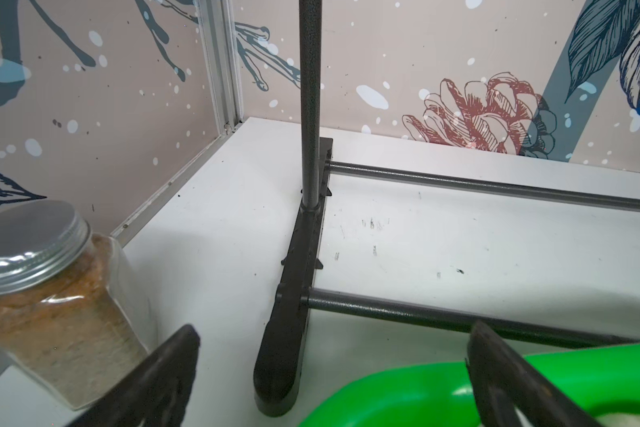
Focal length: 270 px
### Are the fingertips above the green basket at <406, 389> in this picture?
Yes.

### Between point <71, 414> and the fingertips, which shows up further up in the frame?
In the frame, the fingertips appear further up.

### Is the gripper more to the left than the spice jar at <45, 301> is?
no

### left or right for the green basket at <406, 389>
Should be right.

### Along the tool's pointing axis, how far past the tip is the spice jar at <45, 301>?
The spice jar at <45, 301>: 0.025 meters.

